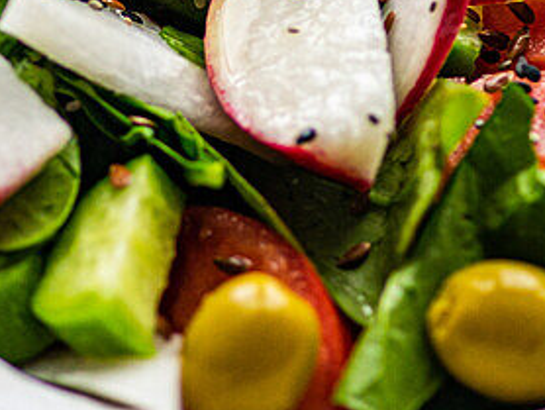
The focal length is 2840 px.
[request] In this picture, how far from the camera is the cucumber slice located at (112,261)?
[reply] 325 millimetres.
